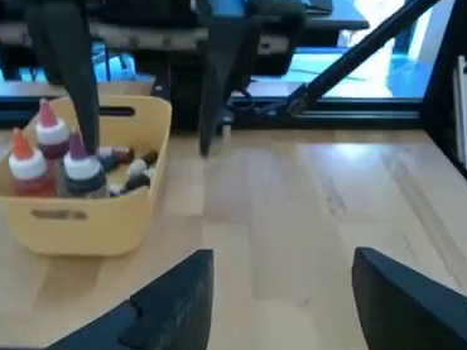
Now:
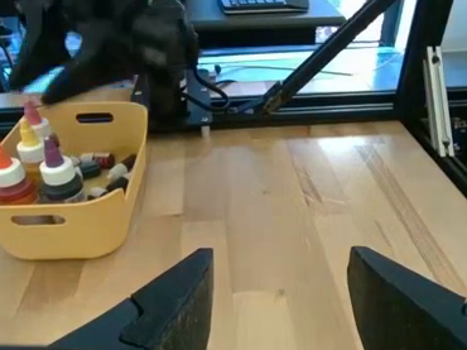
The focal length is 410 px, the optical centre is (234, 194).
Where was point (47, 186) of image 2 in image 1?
[69, 180]
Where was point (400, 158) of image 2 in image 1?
[426, 169]
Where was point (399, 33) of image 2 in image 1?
[413, 40]
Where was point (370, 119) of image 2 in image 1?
[394, 127]
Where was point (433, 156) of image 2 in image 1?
[460, 168]
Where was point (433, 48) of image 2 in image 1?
[465, 58]
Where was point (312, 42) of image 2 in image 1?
[334, 45]
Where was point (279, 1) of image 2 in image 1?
[303, 2]
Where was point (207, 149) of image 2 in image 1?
[229, 150]
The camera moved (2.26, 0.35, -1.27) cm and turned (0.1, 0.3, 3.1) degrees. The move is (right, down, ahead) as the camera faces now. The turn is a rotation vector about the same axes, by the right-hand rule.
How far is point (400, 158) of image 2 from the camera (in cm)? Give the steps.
Match in image 1: (426, 169)
Lens distortion: small
Without the rotation = (426, 169) rotated by (-0.1, -0.3, -3.1) degrees = (422, 160)
Shift in x = 422 - 400 = 22 px
Pixels from centre = 422 - 234 = 188 px
Depth = (focal length * move right - pixels from centre * move ahead) / shift = (410 * 2.26 - 188 * (-1.27)) / 22 = (926.6 - (-238.76)) / 22 = 1165.36 / 22 = 53.0 cm
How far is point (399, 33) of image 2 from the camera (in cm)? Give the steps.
Match in image 1: (413, 40)
Lens distortion: small
Without the rotation = (413, 40) rotated by (-0.1, -0.3, -3.1) degrees = (402, 32)
Shift in x = 402 - 399 = 3 px, too small to triangulate
Estimated depth: about 311.5 cm
